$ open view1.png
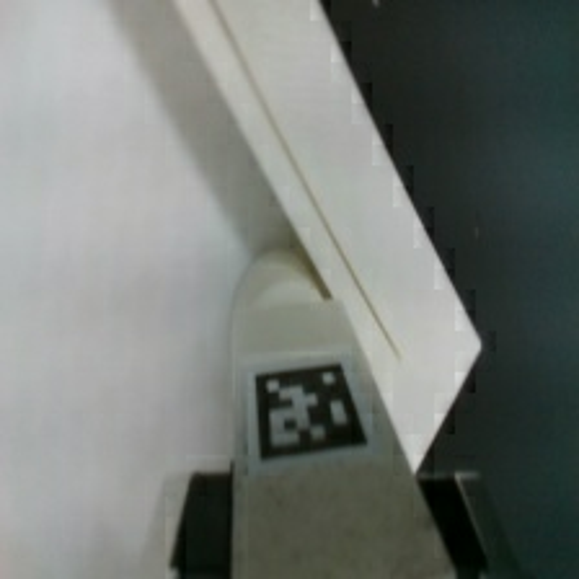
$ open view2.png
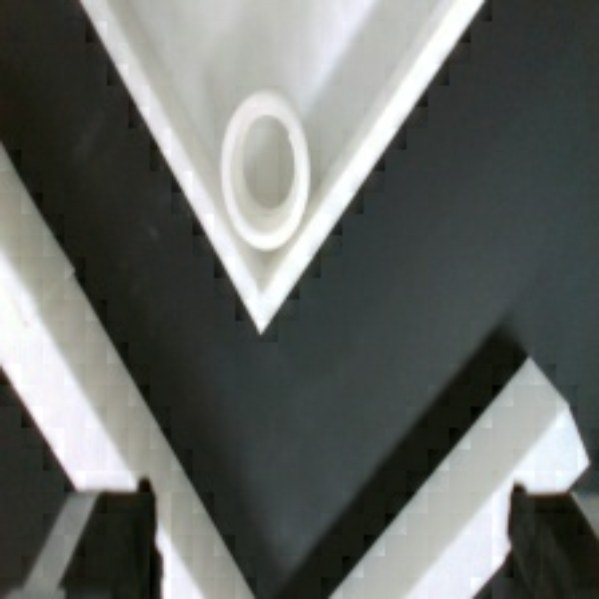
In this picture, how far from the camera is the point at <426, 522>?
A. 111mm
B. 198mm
B

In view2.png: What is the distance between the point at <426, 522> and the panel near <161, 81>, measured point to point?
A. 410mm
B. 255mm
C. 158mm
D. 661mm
C

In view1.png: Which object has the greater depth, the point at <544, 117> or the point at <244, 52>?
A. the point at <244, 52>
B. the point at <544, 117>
B

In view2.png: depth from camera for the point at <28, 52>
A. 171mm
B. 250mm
A

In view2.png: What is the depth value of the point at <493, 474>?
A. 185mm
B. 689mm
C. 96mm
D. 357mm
A

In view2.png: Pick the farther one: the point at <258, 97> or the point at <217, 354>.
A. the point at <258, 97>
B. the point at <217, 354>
B

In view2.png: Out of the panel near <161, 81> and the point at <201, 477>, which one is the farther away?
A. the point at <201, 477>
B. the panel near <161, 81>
A

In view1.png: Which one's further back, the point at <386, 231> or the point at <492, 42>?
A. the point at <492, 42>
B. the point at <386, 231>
A

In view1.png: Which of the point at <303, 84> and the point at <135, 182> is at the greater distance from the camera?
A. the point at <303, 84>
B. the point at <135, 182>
B

